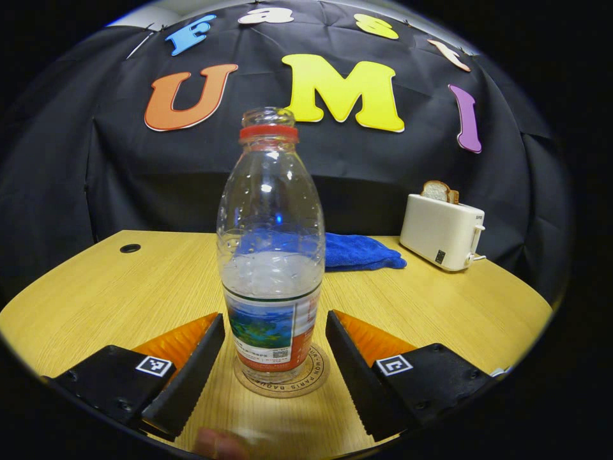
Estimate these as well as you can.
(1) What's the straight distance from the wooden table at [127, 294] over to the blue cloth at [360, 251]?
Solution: 39.4 centimeters
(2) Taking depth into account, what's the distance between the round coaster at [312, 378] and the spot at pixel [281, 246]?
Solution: 13.2 centimeters
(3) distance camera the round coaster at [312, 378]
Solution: 12.3 centimeters
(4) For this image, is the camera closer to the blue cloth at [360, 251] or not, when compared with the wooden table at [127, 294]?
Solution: no
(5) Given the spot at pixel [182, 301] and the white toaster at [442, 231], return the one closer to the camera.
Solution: the spot at pixel [182, 301]
